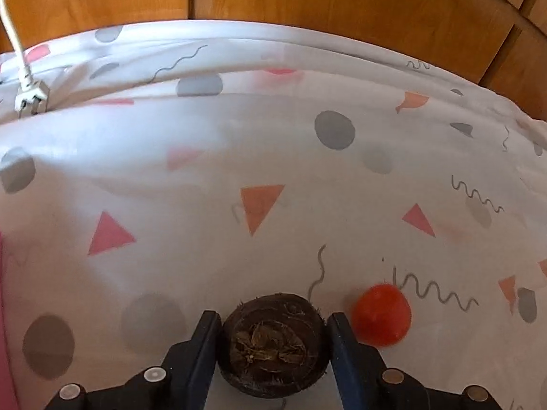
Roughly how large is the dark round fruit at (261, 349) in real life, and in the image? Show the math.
Actual size ≈ 4.2 cm
Edges: (219, 365), (326, 327)
Size in the image = √((326 − 219)² + (365 − 327)²) = 114 px
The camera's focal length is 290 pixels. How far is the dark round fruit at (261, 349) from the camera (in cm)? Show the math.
Depth = focal length × actual size ÷ size in the image = 290 × 4.2 ÷ 114 = 10.7 cm
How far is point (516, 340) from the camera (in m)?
0.144
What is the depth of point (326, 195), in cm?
17.2
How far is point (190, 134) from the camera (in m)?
0.169
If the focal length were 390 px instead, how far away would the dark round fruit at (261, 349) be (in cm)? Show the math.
Depth = focal length × actual size ÷ size in the image = 390 × 4.2 ÷ 114 = 14.4 cm
